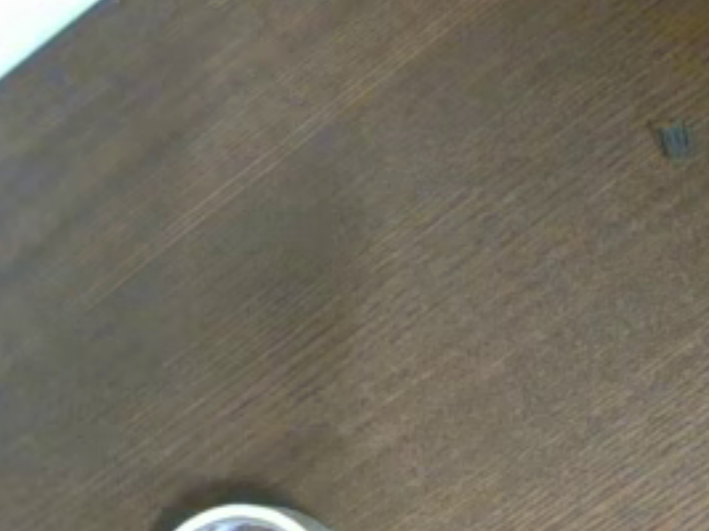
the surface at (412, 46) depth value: 41 cm
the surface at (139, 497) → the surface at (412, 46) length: 24 cm
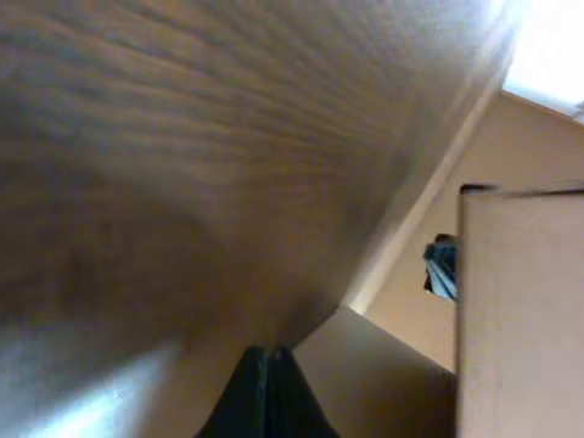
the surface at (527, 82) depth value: 68 cm
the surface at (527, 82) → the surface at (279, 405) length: 78 cm
